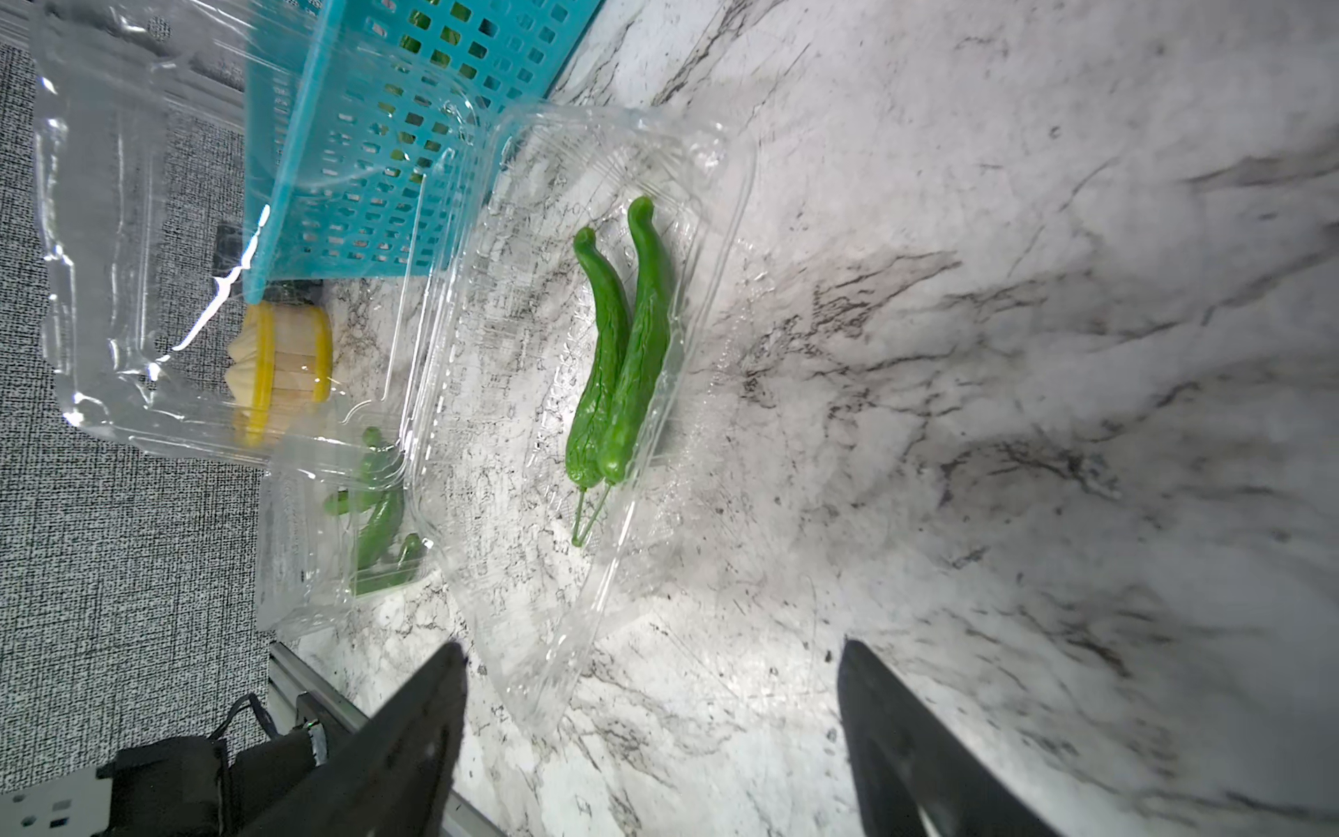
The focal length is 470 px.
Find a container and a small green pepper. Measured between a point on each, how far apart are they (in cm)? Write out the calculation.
Container: at (579, 158), depth ≈ 23.9 cm
Small green pepper: at (648, 341), depth ≈ 17.1 cm
Gap across the image ≈ 10.2 cm
Depth gap = 23.9 − 17.1 = 6.8 cm
Distance = √(gap across the image² + depth gap²) = √(10.2² + 6.8²) = 12.3 cm
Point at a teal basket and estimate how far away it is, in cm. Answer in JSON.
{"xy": [379, 82], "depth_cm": 20.9}
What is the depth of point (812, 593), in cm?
14.2
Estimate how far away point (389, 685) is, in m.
0.360
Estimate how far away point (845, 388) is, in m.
0.140
